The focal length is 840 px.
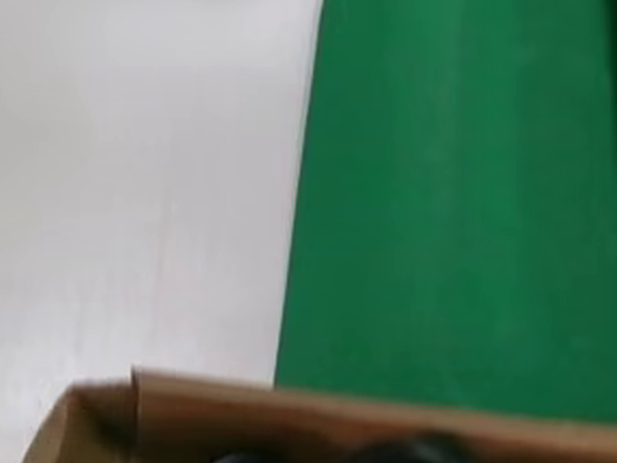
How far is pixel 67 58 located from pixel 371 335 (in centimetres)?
16.8

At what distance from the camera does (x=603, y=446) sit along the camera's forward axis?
0.815 feet

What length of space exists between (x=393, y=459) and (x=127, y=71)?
20.4 cm

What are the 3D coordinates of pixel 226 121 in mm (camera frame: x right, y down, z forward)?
(-34, -44, 349)

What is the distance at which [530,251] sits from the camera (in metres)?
0.335

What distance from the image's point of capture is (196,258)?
31.7cm

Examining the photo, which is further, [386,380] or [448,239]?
[448,239]

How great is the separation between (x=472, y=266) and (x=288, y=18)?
0.462 ft

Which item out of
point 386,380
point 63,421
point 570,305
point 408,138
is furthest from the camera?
point 408,138

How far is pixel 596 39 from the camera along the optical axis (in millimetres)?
397

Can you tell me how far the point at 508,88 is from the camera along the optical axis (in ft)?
1.227

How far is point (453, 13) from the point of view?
1.268 ft

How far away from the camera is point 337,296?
0.313 metres

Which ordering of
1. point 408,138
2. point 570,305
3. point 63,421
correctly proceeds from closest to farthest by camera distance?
point 63,421 → point 570,305 → point 408,138

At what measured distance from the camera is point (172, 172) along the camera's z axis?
13.11 inches

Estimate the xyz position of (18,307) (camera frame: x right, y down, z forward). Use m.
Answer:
(-0.102, 0.027, 0.295)

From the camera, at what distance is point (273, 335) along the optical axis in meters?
0.307

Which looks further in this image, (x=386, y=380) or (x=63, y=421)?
(x=386, y=380)

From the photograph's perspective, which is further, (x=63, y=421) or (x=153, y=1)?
(x=153, y=1)

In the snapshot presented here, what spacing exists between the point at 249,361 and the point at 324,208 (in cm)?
6.9

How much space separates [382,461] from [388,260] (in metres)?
0.109

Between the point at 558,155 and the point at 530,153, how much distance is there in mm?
13

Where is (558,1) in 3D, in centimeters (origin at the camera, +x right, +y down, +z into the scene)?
(11.8, -10.8, 40.6)
